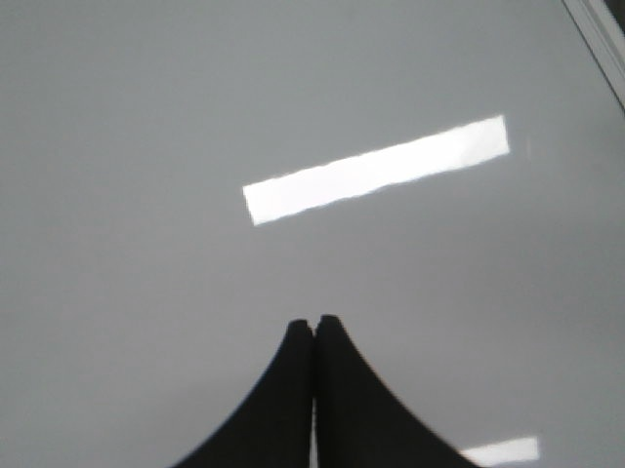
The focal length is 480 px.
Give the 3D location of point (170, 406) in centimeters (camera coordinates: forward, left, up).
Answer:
(23.0, 7.0, -8.7)

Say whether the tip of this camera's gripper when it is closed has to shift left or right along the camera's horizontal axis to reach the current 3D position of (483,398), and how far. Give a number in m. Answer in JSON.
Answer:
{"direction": "right", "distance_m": 0.074}

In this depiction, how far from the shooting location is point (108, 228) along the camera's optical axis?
0.27 metres

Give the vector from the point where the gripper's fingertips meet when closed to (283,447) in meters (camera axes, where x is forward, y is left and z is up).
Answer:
(-0.052, 0.005, 0.001)

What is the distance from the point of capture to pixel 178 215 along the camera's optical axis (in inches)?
10.45

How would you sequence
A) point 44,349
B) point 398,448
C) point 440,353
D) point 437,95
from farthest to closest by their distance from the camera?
point 437,95 → point 44,349 → point 440,353 → point 398,448

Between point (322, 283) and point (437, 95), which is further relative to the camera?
point (437, 95)

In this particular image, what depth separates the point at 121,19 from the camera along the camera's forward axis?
334 millimetres

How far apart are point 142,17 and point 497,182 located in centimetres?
26.0

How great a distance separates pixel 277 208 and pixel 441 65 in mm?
128

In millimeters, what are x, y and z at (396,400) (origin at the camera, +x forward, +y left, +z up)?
(79, -13, -29)

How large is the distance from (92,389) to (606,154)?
0.28 meters

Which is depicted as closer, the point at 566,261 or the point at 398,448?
the point at 398,448

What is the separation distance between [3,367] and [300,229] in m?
0.17

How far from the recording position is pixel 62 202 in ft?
0.92

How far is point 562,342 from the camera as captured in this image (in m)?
0.22

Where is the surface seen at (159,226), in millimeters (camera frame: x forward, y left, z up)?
(264, 86, -2)

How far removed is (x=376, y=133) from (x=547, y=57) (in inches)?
4.27

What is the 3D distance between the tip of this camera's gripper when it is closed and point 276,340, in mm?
123

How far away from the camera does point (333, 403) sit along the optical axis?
79 millimetres

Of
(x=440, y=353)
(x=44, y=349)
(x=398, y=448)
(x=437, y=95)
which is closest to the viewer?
(x=398, y=448)

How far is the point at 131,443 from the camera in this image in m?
0.23

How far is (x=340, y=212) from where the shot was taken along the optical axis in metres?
0.25

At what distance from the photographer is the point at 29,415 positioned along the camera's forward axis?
0.769 ft

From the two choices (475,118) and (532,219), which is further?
(475,118)

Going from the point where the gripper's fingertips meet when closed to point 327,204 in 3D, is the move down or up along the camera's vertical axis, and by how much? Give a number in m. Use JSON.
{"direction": "up", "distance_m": 0.042}

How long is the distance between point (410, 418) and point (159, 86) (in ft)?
0.93
